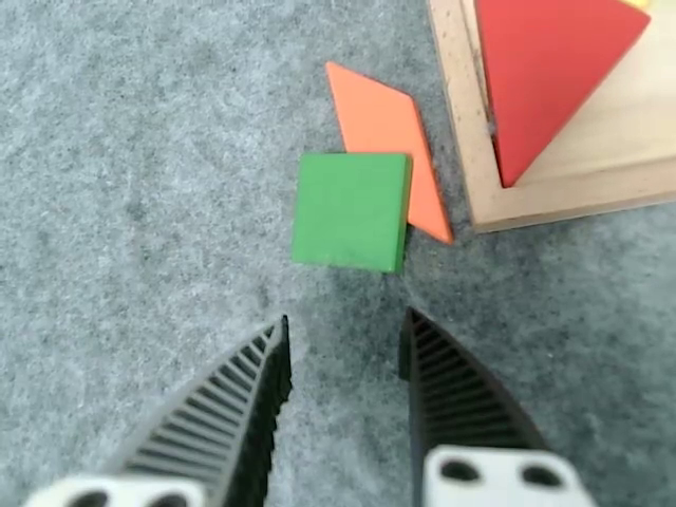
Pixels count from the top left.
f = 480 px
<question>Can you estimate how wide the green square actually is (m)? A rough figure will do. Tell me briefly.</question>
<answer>0.03 meters wide.</answer>
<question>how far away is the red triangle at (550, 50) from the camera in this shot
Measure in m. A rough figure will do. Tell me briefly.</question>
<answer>I'd estimate 0.14 meters.</answer>
